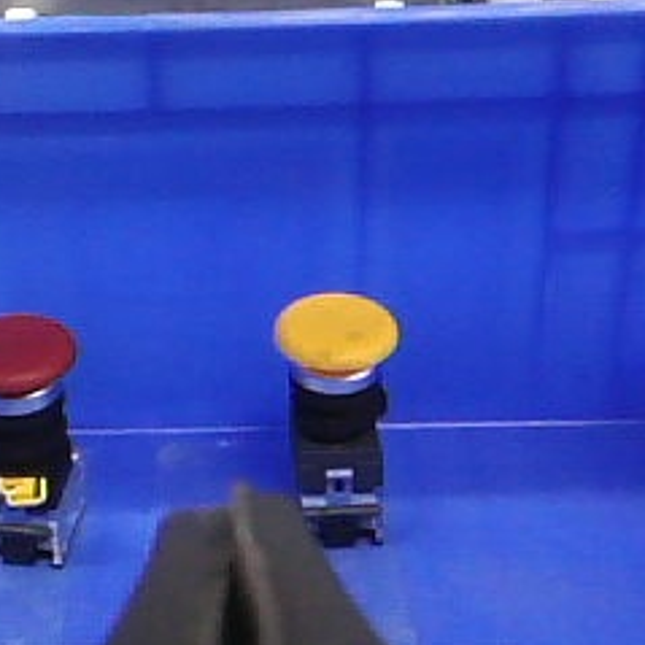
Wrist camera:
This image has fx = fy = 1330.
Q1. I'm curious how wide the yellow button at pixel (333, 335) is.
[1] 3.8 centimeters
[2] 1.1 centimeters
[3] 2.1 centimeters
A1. 1

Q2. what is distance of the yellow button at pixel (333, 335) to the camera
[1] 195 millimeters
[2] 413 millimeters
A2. 2

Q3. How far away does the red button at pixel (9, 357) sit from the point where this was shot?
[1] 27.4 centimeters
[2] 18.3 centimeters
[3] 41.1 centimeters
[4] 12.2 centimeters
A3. 3

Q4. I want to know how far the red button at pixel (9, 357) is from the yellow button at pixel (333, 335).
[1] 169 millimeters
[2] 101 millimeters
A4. 2

